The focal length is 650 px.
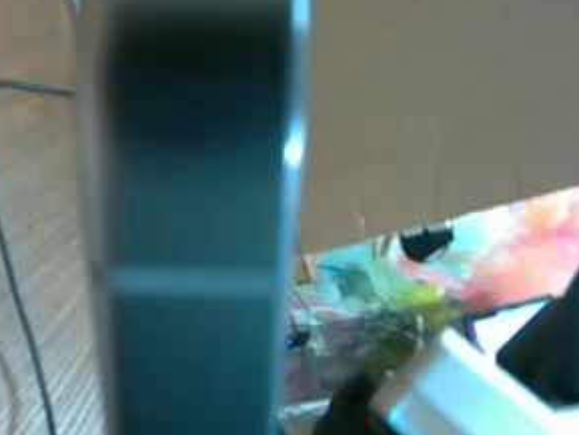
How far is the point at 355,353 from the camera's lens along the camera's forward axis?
2850mm

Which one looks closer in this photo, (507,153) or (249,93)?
(249,93)

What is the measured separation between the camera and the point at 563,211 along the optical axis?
2484 millimetres

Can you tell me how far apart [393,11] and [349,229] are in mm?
334

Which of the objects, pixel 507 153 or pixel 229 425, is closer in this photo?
pixel 229 425

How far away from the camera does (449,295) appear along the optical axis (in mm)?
2688

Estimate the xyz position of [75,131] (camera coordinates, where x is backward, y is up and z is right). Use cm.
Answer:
(-47.3, 6.5, -16.2)

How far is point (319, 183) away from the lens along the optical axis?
100.0cm

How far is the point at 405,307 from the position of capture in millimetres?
2740

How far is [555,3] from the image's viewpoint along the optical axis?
33.45 inches

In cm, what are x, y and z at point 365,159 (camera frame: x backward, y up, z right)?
(-97.5, 8.6, 10.9)

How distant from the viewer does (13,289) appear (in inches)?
14.42

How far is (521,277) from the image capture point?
2608 mm

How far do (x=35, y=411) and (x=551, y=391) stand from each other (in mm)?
271

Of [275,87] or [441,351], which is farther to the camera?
[441,351]

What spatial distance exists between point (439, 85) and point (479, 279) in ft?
6.08

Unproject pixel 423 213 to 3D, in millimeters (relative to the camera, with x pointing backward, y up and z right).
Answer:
(-1007, 7, 197)

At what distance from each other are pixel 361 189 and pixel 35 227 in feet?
2.15

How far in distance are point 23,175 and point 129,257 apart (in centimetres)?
38.8

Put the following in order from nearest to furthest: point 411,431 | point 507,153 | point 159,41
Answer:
point 159,41
point 411,431
point 507,153

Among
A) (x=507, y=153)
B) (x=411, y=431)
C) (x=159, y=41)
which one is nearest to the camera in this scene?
(x=159, y=41)

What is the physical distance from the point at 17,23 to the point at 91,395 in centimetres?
26.2

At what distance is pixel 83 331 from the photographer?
427 millimetres
